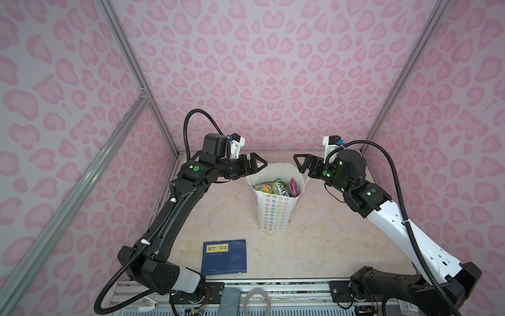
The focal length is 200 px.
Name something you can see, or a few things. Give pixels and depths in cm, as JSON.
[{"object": "green Fox's packet near bag", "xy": [274, 187], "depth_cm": 84.3}, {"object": "purple candy packet", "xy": [292, 190], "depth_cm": 79.5}, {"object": "green Fox's spring tea packet", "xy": [279, 187], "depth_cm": 84.2}, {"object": "diagonal aluminium frame bar", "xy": [109, 145], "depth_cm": 70.2}, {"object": "dark blue booklet", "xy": [230, 255], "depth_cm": 82.7}]
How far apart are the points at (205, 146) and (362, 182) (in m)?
0.428
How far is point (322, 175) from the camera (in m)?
0.609
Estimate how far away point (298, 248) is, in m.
0.860
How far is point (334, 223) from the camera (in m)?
0.935
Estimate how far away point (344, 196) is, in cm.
53.5
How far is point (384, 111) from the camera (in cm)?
103.6
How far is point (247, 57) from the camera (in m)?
0.862
